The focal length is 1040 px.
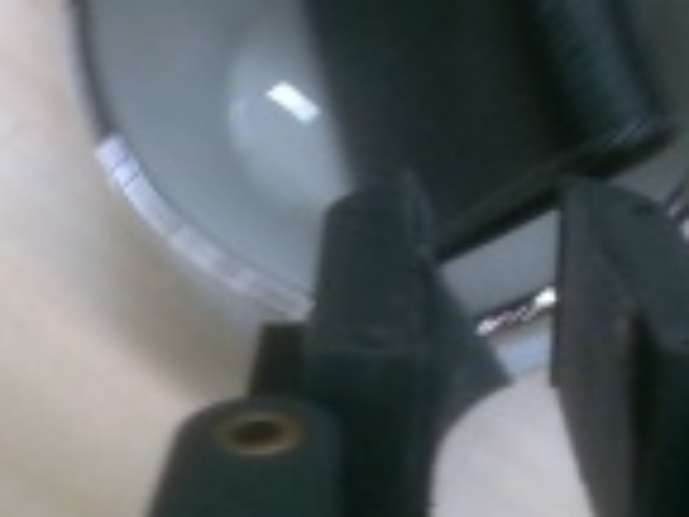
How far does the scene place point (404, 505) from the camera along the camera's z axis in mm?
77

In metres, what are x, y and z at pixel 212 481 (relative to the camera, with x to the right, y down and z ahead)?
(-0.008, 0.014, 0.066)

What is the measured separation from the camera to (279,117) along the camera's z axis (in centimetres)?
25.9

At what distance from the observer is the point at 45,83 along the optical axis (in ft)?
0.866

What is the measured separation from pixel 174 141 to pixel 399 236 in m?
0.136

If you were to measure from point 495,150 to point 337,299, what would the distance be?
0.245 ft

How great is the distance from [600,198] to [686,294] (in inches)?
0.87

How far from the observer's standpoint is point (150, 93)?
215 mm

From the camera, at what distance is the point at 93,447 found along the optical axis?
24.6 cm

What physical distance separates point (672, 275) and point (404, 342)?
0.024m

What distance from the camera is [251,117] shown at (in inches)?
10.14

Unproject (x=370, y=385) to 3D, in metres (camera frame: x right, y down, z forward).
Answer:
(0.002, 0.009, 0.076)

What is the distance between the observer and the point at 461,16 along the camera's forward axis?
0.152m

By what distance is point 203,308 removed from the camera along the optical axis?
25.7 centimetres

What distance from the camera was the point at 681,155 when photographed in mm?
189

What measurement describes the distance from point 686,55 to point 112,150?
0.108m

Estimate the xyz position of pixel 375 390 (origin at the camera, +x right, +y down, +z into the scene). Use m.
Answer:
(0.002, 0.009, 0.076)
